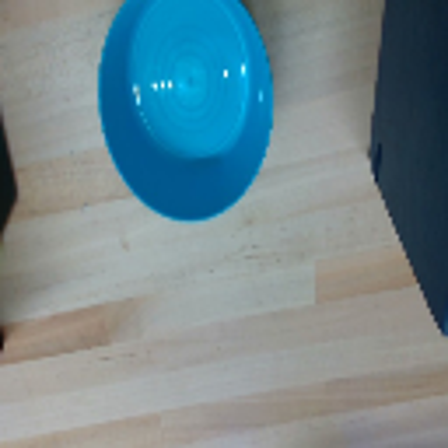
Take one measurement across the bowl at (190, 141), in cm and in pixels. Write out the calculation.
Real size ≈ 12.4 cm
Edges: (99, 110), (271, 110)
Apparent size = 271 − 99 = 172 px
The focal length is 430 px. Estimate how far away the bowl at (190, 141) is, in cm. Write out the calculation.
Distance from the camera = focal length × real size ÷ apparent size = 430 × 12.4 ÷ 172 = 31.0 cm
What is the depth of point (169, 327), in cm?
39.9
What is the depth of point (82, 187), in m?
0.350
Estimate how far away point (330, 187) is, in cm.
35.9
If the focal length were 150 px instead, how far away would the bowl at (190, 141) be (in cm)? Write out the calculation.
Distance from the camera = focal length × real size ÷ apparent size = 150 × 12.4 ÷ 172 = 10.8 cm
